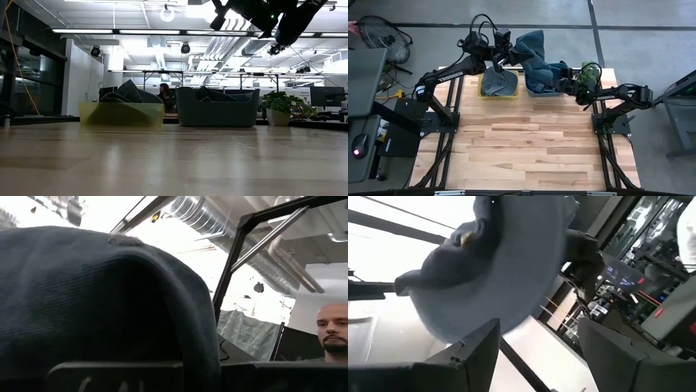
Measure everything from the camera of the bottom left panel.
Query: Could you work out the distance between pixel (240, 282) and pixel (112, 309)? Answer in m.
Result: around 3.850 m
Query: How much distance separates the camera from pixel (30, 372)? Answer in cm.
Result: around 7.0 cm
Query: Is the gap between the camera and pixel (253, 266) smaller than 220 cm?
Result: no
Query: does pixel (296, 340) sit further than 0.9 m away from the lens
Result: yes
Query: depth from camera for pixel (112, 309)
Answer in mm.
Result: around 74 mm
